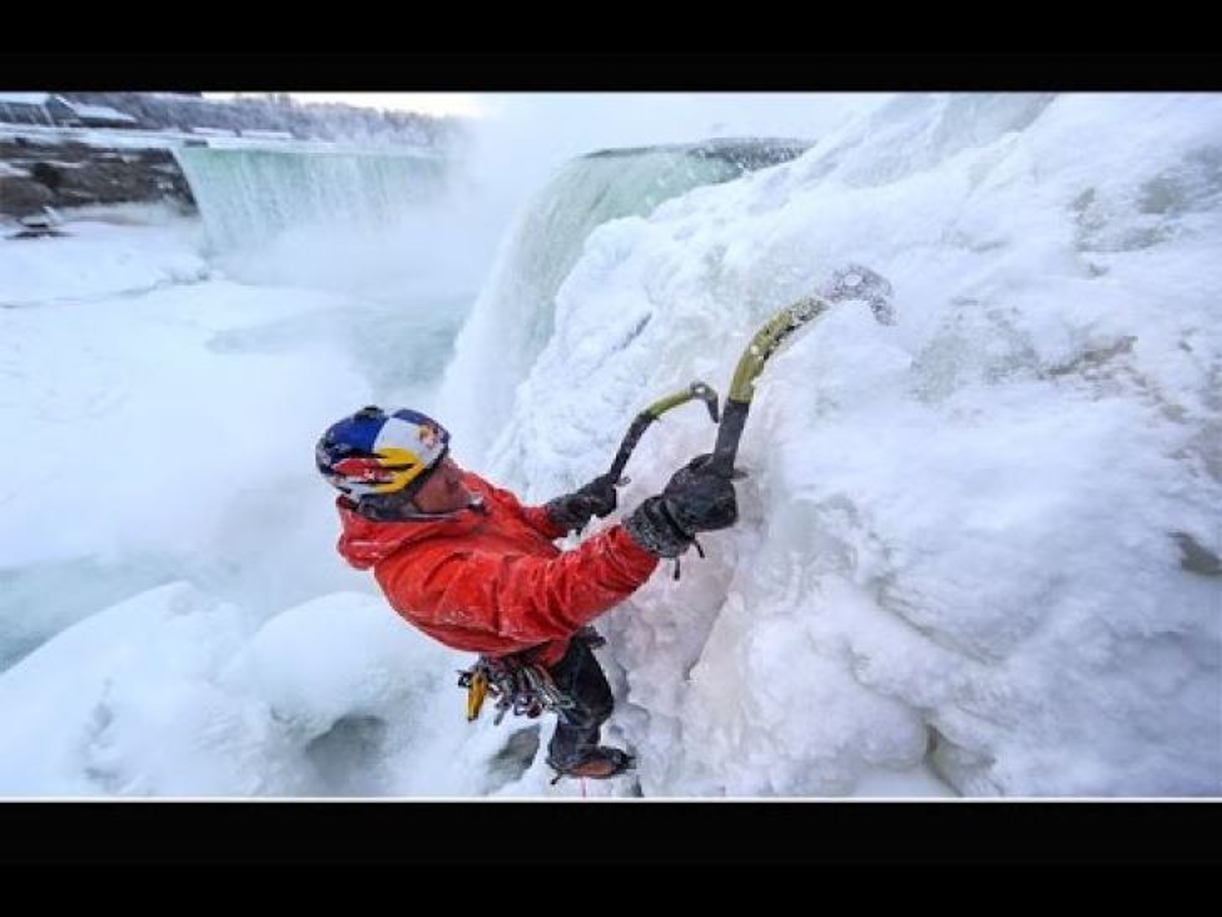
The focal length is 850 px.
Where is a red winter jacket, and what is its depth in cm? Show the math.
Location: (494, 573)
Edges: (339, 550), (635, 590)
Apparent size = sqrt((635 - 339)^2 + (590 - 550)^2) = 299 px
Real size: about 54.7 cm
Depth = focal length * real size / apparent size = 850 * 54.7 / 299 = 155.5 cm
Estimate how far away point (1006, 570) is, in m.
1.256
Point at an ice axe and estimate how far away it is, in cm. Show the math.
Location: (778, 335)
Edges: (709, 466), (866, 267)
Apparent size = sqrt((866 - 709)^2 + (466 - 267)^2) = 253 px
Real size: about 44.4 cm
Depth = focal length * real size / apparent size = 850 * 44.4 / 253 = 149.2 cm
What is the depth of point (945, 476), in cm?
134.6
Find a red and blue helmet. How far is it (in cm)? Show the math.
Location: (381, 452)
Edges: (316, 462), (449, 440)
Apparent size = sqrt((449 - 316)^2 + (462 - 440)^2) = 135 px
Real size: about 26.2 cm
Depth = focal length * real size / apparent size = 850 * 26.2 / 135 = 165.0 cm
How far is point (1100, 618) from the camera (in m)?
1.197
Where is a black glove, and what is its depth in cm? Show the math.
Location: (684, 511)
Edges: (635, 541), (732, 481)
Apparent size = sqrt((732 - 635)^2 + (541 - 481)^2) = 114 px
Real size: about 19.6 cm
Depth = focal length * real size / apparent size = 850 * 19.6 / 114 = 146.1 cm
